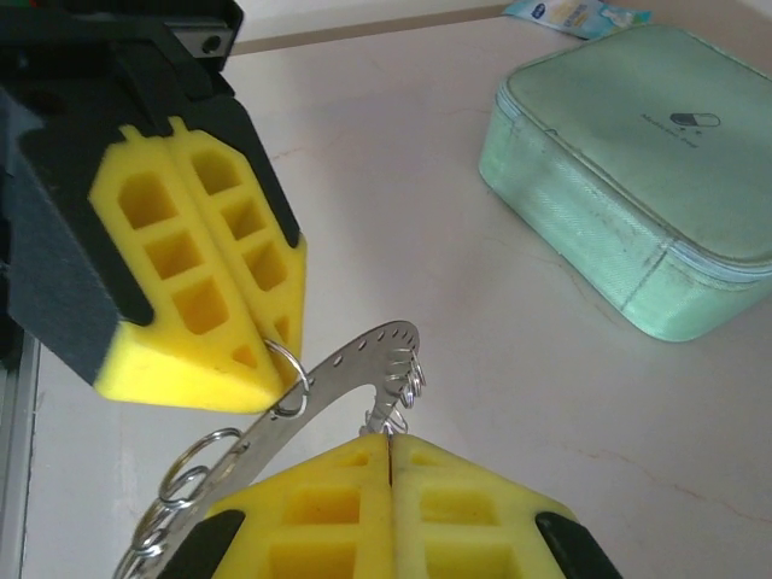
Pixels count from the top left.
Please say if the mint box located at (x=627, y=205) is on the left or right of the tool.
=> right
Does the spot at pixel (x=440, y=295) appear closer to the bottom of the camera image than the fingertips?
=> no
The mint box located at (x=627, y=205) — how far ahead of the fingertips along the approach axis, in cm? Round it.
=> 25
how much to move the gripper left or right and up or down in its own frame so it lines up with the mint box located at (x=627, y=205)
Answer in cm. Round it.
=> right: 17 / down: 2
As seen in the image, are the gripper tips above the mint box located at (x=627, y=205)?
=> no
